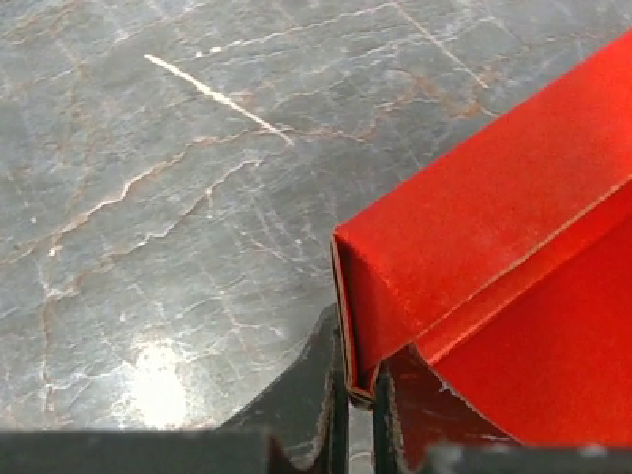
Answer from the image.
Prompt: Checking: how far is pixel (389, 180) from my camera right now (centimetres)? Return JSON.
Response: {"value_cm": 25.9}

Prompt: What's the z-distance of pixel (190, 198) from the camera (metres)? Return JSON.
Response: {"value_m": 0.254}

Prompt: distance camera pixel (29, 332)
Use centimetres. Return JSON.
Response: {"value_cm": 24.4}

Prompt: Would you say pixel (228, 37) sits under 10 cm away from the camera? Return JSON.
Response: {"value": false}

